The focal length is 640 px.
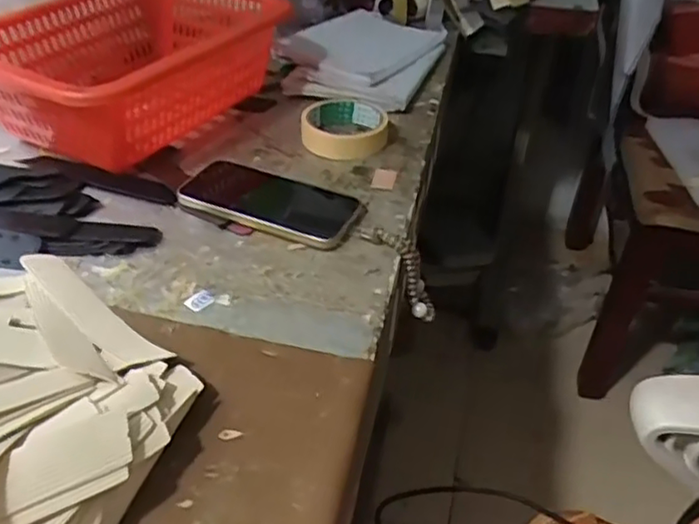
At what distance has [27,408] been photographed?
1.138 feet

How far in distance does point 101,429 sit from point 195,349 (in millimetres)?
113

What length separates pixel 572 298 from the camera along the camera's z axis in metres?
1.55

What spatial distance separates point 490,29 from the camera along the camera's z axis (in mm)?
973

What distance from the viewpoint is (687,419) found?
468mm

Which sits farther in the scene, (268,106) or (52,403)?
(268,106)

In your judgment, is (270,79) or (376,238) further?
(270,79)

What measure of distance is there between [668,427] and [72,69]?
69.5cm

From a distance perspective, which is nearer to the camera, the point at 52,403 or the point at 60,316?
the point at 52,403

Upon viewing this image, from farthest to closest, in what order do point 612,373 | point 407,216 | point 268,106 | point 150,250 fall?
point 612,373 > point 268,106 > point 407,216 > point 150,250

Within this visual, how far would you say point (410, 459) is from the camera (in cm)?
123.6

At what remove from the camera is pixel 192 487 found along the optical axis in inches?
14.48

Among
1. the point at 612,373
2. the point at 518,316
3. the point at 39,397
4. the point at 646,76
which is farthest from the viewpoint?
the point at 518,316

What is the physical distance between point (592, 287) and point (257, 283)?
128.0 centimetres

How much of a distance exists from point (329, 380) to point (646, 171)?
0.83 metres

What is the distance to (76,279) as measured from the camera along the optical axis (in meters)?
0.50

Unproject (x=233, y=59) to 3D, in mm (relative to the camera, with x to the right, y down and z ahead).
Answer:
(-135, -236, 745)

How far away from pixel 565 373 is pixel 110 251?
113.4cm

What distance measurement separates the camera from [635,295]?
114.6 cm

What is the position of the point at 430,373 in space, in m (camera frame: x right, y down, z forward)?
(0.168, 0.230, 1.325)

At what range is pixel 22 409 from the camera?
1.133ft

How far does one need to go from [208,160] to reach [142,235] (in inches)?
5.79

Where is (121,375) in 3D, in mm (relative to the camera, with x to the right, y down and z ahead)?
(-142, 71, 398)
